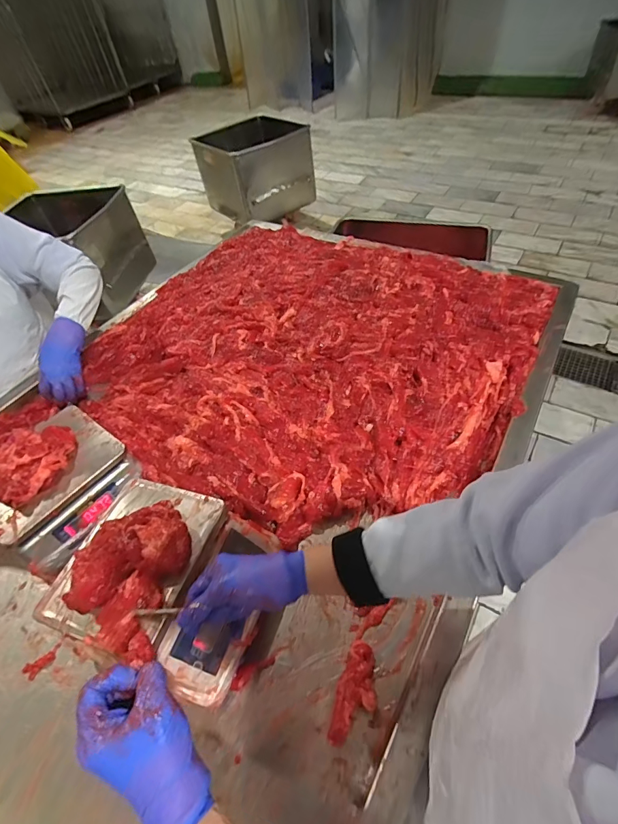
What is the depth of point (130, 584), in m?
0.46
